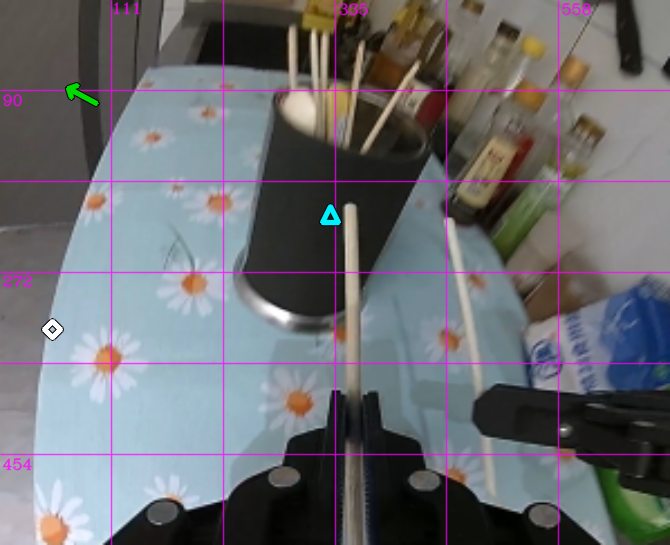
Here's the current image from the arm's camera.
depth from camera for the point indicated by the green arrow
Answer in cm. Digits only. 94.0
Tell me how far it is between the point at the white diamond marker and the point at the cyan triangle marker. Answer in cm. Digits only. 23.7
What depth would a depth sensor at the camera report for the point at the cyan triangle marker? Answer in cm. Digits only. 23.2
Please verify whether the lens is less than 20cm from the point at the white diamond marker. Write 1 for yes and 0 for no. 0
